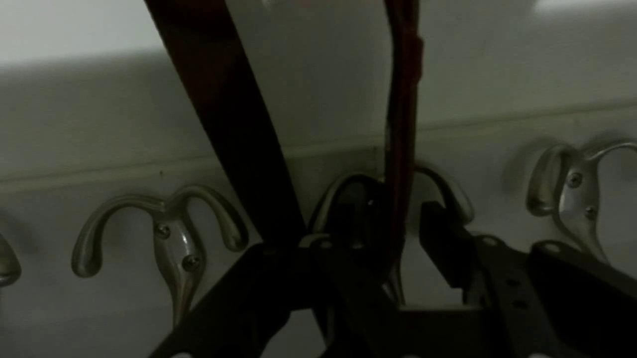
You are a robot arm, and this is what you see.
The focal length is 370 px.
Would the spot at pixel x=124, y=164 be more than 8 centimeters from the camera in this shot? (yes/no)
Yes

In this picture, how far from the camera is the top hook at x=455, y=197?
15.4 centimeters

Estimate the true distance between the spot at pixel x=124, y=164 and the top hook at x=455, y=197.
15.3 centimeters

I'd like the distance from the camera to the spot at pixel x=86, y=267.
14.5 centimeters

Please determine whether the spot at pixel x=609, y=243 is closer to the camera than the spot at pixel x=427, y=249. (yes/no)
No

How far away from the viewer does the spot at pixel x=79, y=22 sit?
16.1 centimeters

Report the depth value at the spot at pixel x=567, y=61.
18.1 centimeters

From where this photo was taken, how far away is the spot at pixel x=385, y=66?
17.5 centimeters

